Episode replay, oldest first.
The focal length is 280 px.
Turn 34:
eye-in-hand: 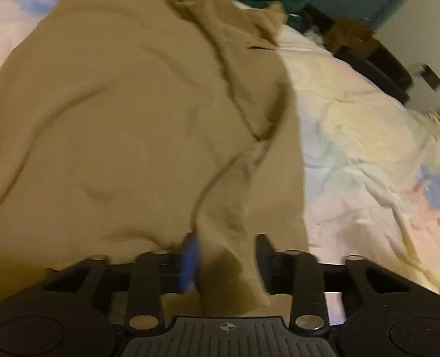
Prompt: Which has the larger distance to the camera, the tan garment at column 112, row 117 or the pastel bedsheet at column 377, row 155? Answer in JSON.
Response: {"result": "pastel bedsheet"}

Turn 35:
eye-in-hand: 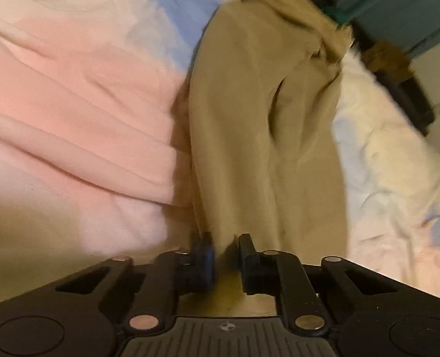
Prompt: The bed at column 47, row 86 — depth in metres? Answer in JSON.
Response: {"result_m": 0.139}

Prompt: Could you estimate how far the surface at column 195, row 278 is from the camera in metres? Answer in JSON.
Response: {"result_m": 0.095}

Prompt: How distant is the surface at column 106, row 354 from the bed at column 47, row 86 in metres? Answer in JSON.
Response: {"result_m": 0.150}

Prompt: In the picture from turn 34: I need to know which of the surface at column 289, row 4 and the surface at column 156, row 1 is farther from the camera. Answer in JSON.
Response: {"result": "surface at column 289, row 4"}

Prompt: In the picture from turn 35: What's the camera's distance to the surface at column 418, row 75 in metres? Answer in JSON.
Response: {"result_m": 1.702}

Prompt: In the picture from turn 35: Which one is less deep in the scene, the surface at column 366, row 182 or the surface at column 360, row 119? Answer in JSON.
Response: {"result": "surface at column 366, row 182"}

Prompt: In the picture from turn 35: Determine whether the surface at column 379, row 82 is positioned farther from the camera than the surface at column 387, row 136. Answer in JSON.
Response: {"result": true}

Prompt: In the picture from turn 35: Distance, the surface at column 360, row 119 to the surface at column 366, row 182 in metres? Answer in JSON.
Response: {"result_m": 0.152}

